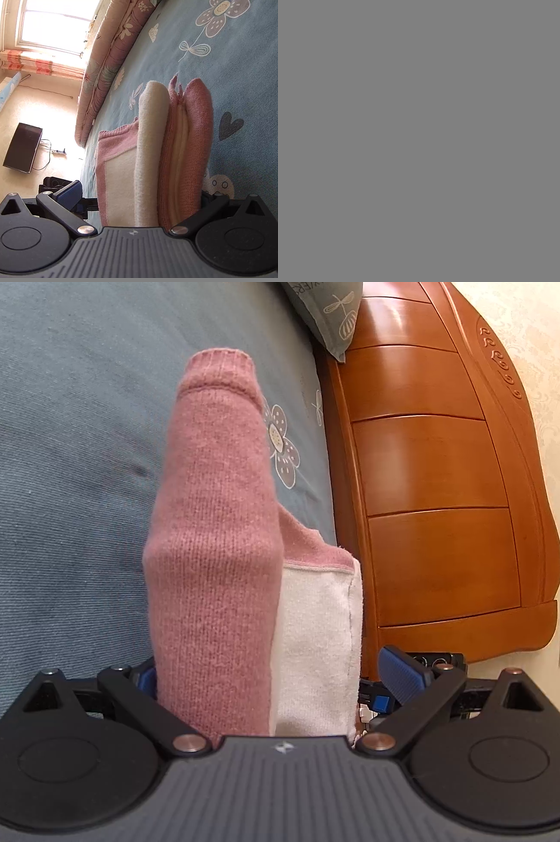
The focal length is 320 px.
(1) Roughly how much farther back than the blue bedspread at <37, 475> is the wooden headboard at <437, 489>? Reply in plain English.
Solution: Just about 56.0 centimeters.
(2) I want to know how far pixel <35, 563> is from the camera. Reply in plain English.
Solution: That's 12.9 centimeters.
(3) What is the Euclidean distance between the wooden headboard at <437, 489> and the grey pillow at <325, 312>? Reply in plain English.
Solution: Best guess: 51.7 centimeters.
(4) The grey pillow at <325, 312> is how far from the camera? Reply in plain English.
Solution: About 60.6 centimeters from the camera.
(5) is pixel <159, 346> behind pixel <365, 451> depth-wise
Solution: nope
